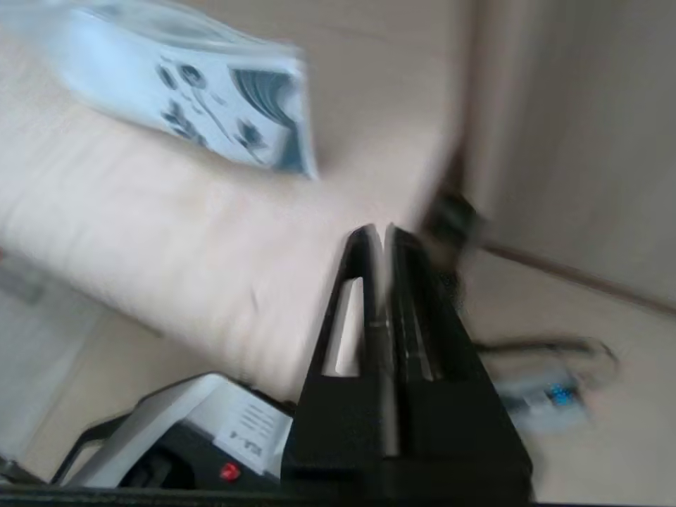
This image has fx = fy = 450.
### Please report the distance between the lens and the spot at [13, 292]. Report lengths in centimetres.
132.0

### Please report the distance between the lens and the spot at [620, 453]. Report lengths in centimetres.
99.3

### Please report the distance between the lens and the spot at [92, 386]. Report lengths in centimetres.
115.1

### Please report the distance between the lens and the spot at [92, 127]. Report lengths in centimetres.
37.9

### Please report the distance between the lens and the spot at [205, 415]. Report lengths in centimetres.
78.8

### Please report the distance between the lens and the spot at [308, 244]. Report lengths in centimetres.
29.5

